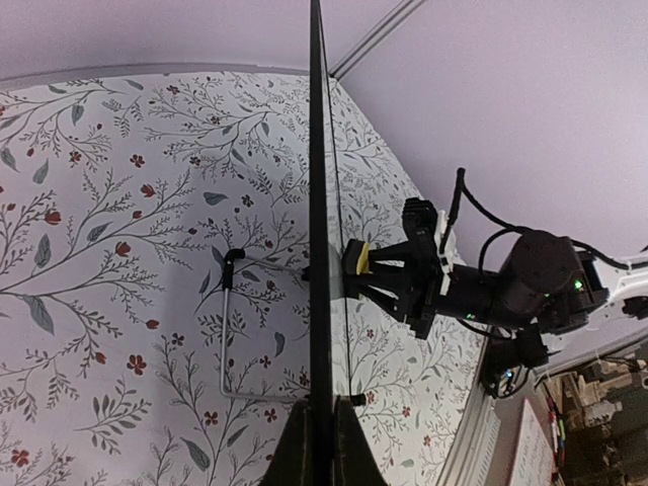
Q: How far does the camera sit from the spot at (28,245)? (in cm)
A: 21.8
Q: The spot at (127,251): less than 20cm from camera? Yes or no?
A: no
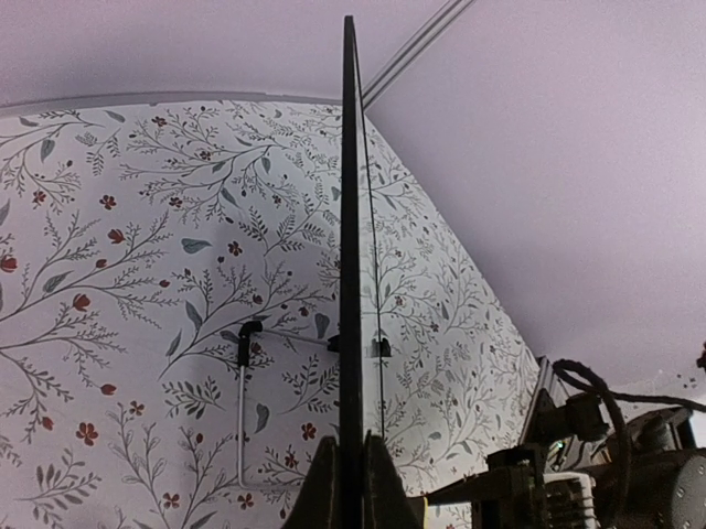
Q: How far does the camera sit from the spot at (603,373)? (in cm)
A: 68.2
Q: The spot at (152,69): less than 25cm from camera? Yes or no?
A: no
